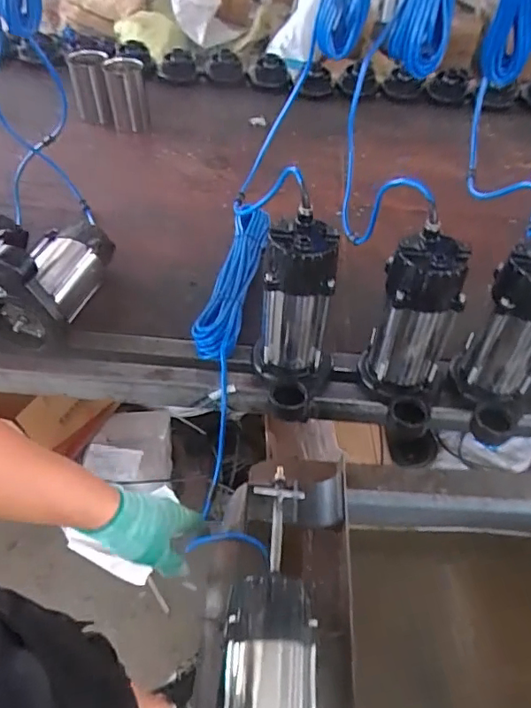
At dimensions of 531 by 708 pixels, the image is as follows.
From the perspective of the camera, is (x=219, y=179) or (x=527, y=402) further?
(x=219, y=179)

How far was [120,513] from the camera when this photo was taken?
1.645 ft

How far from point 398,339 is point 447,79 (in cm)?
100.4

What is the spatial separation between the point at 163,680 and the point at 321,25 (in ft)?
4.23

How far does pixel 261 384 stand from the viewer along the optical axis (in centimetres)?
74.8

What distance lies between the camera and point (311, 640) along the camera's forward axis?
45.1 cm

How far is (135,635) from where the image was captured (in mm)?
1215

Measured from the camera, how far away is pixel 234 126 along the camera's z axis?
118.7 cm

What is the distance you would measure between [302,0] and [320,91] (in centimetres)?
126.6

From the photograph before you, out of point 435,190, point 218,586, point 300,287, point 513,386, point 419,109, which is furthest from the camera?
point 419,109

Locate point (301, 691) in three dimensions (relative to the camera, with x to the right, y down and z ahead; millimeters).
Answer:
(31, 290, 426)

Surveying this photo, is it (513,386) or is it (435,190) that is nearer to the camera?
(513,386)

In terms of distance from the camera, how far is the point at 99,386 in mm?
754

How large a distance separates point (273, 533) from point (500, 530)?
37.5 centimetres

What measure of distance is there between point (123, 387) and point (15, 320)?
0.589 feet

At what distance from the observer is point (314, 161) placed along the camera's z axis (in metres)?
1.11

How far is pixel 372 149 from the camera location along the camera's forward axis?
1.17m

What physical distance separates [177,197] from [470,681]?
3.444ft

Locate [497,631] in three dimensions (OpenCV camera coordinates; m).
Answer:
(0.341, 0.408, 0.723)

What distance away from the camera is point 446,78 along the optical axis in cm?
133.8

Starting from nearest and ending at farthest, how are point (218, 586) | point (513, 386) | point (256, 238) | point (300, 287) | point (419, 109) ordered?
point (218, 586), point (300, 287), point (513, 386), point (256, 238), point (419, 109)

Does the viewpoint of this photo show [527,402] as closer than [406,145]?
Yes

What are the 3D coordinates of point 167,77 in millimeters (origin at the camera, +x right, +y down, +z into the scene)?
(-265, -751, 1412)
